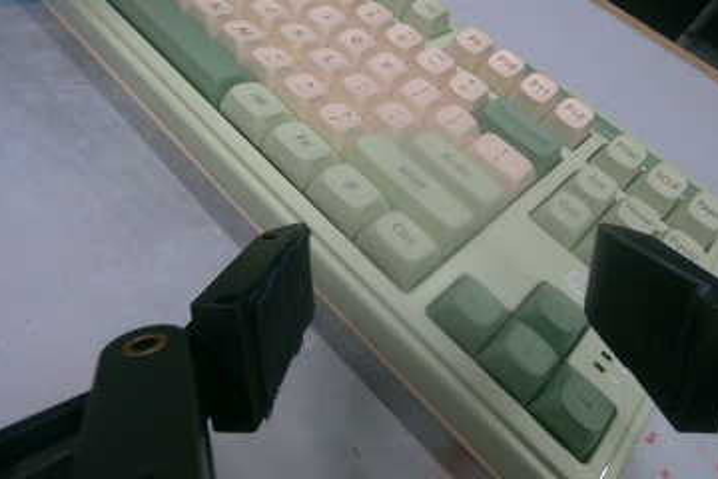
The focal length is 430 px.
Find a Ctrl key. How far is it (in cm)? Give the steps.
Position in the image: (399, 248)
Endpoints: (374, 222), (427, 274)
Apparent size = sqrt((427 - 374)^2 + (274 - 222)^2) = 74 px
True size ≈ 2.2 cm
Distance from the camera = focal length * true size / apparent size = 430 * 2.2 / 74 = 12.8 cm
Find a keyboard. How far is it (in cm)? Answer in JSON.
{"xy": [371, 124], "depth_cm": 15.9}
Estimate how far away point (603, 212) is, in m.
0.165
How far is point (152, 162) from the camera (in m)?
0.155
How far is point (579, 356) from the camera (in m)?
0.128
